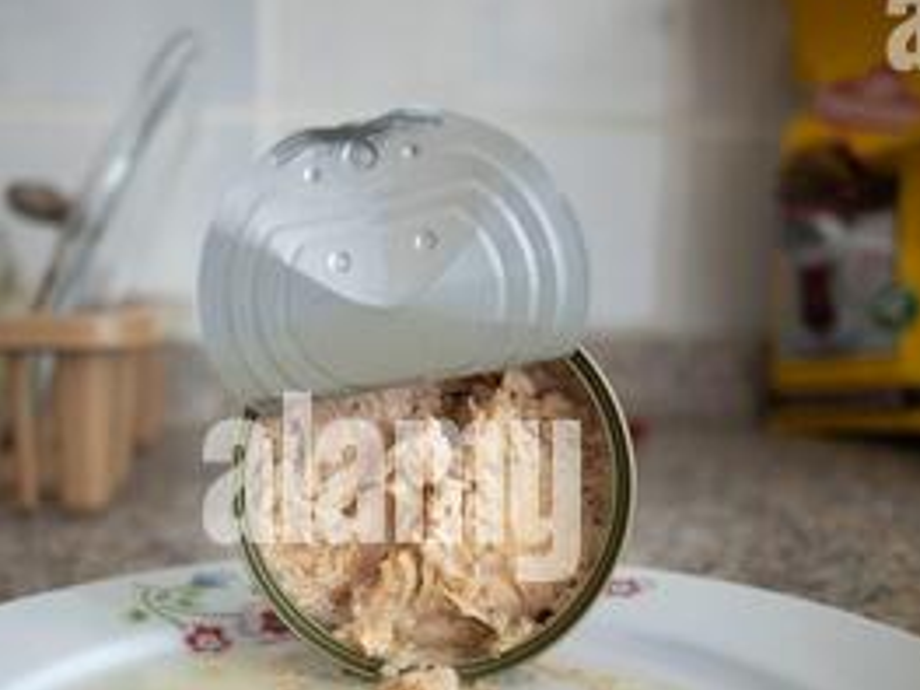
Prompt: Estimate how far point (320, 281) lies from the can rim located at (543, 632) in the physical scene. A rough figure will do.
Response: They're about 90 mm apart.

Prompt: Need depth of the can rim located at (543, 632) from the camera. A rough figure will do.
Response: Approximately 343 mm.

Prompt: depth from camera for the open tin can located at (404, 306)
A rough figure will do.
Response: The depth is 312 mm.

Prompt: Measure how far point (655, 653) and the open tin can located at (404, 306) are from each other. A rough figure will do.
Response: Roughly 103 mm in a straight line.

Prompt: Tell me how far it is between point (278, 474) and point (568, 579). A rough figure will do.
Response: Around 67 mm, point to point.

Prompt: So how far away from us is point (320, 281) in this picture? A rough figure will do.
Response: Maybe 314 mm.

